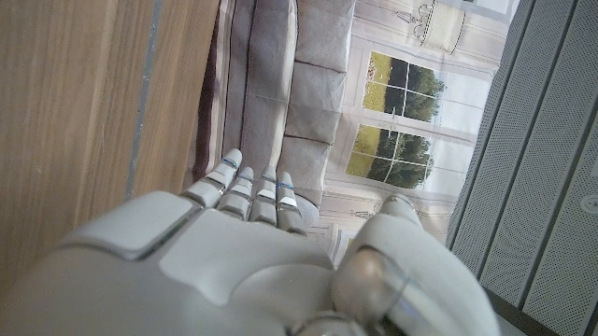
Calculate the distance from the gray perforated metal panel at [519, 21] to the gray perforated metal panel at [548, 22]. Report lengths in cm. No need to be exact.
Approx. 18 centimetres

